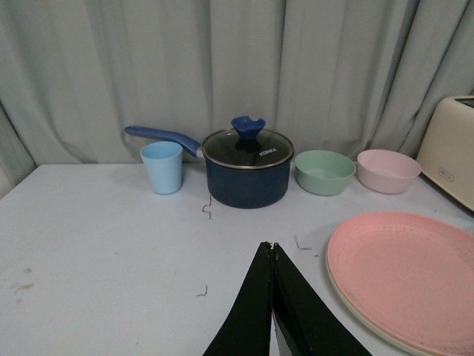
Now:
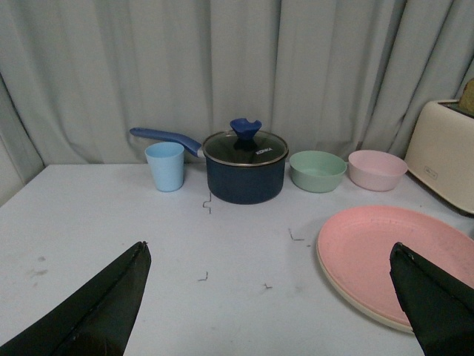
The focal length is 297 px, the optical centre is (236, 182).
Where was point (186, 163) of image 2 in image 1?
[184, 163]
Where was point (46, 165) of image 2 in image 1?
[37, 164]
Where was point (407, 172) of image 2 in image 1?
[421, 174]
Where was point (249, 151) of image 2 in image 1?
[252, 152]
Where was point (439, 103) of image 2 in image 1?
[456, 99]
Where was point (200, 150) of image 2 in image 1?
[199, 151]
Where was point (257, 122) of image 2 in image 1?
[260, 120]
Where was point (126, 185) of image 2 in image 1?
[121, 187]
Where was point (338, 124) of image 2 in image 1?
[346, 123]
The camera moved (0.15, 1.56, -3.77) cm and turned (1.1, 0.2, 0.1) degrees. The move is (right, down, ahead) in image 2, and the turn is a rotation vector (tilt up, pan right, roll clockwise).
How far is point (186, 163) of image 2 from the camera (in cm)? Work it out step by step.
Same point in image 1: (184, 163)
Lens distortion: small
Without the rotation = (184, 163) rotated by (-1.1, -0.2, -0.1) degrees = (183, 169)
Parallax in y = 169 − 163 = 6 px, too small to triangulate
Depth ≈ 73.4 cm
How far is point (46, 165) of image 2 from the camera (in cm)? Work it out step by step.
Same point in image 1: (37, 164)
Lens distortion: small
Without the rotation = (37, 164) rotated by (-1.1, -0.2, -0.1) degrees = (36, 170)
Parallax in x = 36 − 46 = -10 px
Pixels from centre = 36 − 236 = -200 px
Depth = (focal length × move right − pixels from centre × move ahead) / parallax = (297 × 0.15 − (-200) × (-3.77)) / (-10) = (44.55 − 754) / (-10) = -709.45 / (-10) = 70.9 cm
